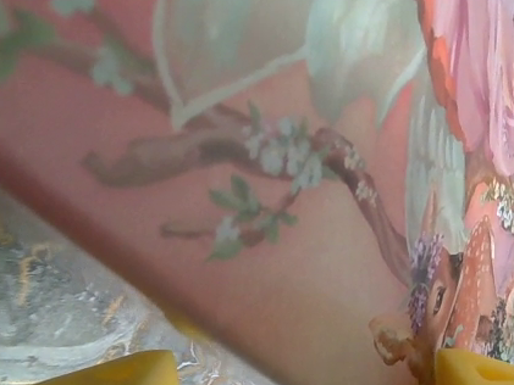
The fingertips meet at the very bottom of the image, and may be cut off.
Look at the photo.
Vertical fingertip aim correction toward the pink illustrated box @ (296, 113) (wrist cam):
up
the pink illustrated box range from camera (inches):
2.1
